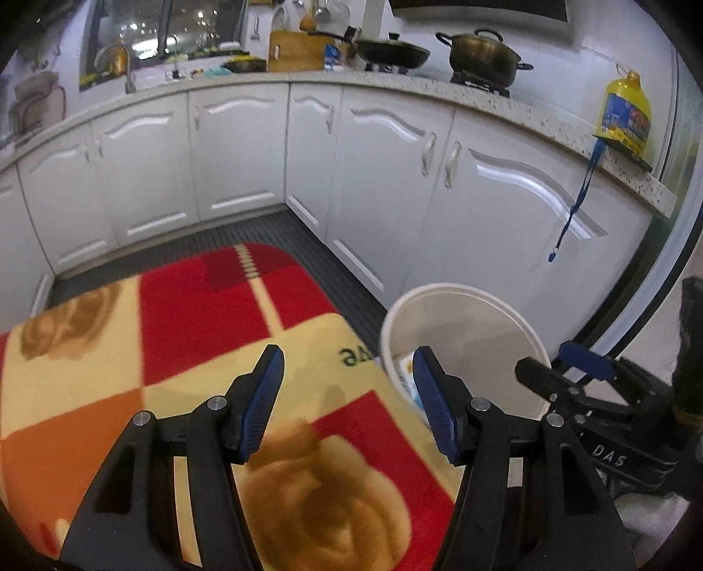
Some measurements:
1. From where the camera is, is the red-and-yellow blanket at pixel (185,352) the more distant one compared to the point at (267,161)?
no
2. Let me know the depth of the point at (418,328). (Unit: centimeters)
approx. 44.6 centimeters
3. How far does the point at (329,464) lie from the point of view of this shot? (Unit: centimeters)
approx. 15.1 centimeters
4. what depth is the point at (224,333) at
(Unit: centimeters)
approx. 21.7 centimeters
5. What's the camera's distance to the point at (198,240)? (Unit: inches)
approx. 45.5 inches
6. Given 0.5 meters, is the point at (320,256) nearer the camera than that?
no
